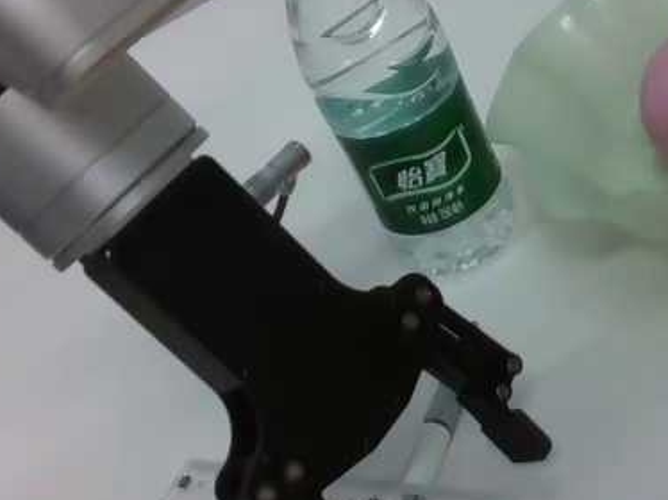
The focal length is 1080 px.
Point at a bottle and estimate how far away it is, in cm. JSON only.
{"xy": [370, 45], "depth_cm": 41.0}
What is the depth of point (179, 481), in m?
0.434
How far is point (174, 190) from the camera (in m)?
0.283
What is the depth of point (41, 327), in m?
0.558
